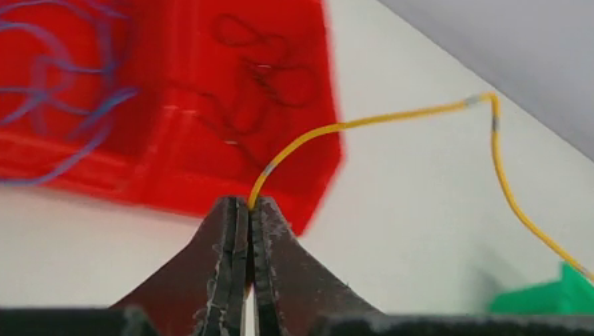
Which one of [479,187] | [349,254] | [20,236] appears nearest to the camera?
[20,236]

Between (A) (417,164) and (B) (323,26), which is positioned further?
(A) (417,164)

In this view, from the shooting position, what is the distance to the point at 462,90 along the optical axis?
68.4 centimetres

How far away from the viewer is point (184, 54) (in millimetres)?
339

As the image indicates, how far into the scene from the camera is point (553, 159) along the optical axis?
2.471 ft

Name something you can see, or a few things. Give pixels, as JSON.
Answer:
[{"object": "yellow cable", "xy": [378, 119]}]

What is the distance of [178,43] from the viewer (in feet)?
1.110

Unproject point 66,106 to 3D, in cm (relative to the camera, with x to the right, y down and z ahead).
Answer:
(-14.8, -4.0, 35.9)

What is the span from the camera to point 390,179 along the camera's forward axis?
53.7 cm

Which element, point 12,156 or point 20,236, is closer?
point 12,156

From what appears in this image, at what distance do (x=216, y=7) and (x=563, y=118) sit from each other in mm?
553

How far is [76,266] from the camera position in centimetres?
33.1

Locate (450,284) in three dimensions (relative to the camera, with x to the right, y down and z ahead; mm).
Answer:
(135, 103, 529)

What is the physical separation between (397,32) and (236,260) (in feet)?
1.936

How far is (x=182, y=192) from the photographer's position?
347 millimetres

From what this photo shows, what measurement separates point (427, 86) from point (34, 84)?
16.75 inches

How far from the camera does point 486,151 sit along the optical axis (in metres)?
0.659
